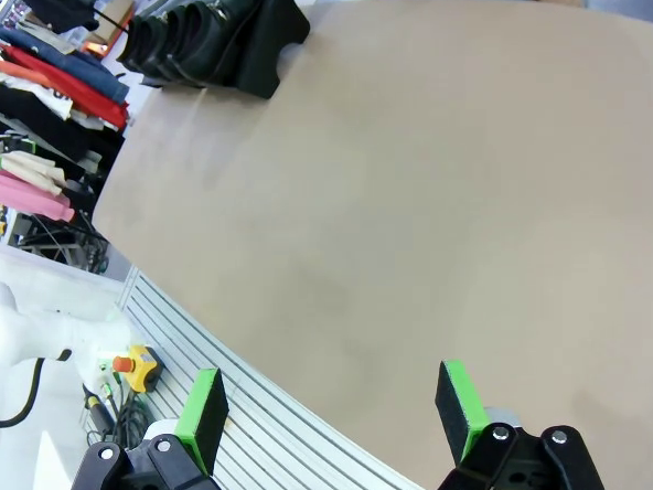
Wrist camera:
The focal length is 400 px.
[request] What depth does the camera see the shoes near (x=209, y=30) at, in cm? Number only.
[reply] 54.6
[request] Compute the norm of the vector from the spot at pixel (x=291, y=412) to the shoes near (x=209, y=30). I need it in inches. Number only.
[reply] 24.4
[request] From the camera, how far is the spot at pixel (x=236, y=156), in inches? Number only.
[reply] 25.5
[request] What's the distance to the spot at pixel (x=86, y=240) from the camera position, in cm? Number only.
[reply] 293.9
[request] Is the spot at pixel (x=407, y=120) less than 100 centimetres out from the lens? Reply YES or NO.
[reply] YES
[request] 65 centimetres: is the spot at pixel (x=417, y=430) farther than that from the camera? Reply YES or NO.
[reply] NO
